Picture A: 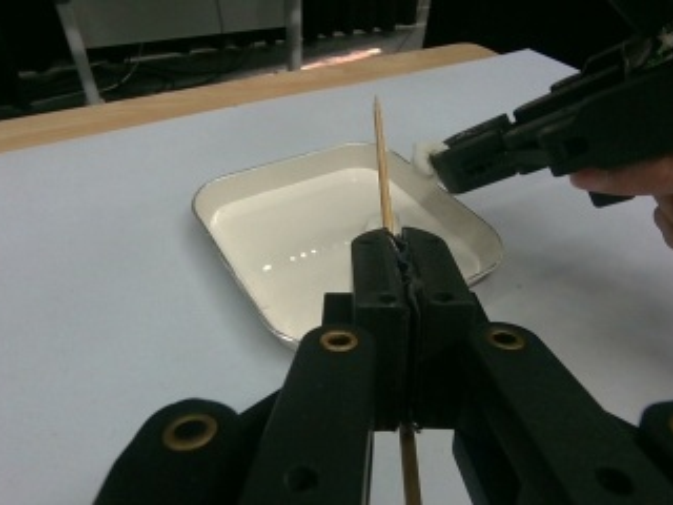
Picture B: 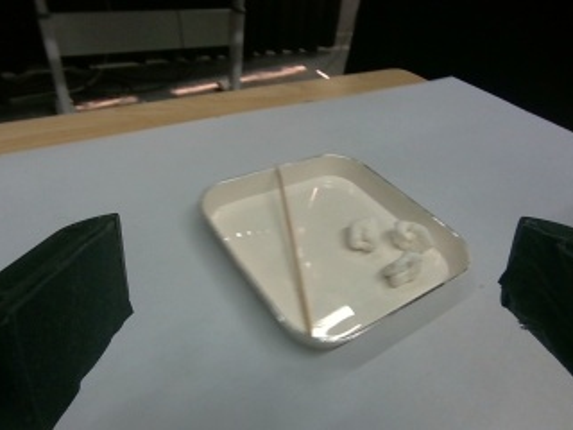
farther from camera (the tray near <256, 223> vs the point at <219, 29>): point at <219, 29>
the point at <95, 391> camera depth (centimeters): 18.2
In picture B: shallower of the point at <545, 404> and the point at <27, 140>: point at <545, 404>
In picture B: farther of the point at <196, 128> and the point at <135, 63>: point at <135, 63>
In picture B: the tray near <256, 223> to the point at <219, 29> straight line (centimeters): 170.8
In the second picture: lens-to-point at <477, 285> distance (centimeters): 26.9
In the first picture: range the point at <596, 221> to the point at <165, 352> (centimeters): 29.2
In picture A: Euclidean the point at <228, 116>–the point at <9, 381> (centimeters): 26.8
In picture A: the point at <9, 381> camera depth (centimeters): 20.8
